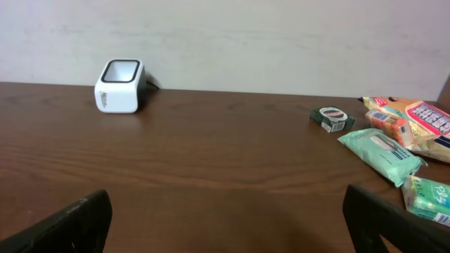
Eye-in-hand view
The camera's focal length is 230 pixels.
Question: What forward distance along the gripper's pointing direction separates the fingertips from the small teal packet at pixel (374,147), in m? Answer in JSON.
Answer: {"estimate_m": 0.256}

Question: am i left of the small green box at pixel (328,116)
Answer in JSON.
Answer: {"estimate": true}

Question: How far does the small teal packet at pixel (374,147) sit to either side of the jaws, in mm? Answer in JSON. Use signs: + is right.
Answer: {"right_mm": 249}

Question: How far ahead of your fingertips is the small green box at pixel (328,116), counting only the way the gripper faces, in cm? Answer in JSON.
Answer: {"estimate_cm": 36.1}

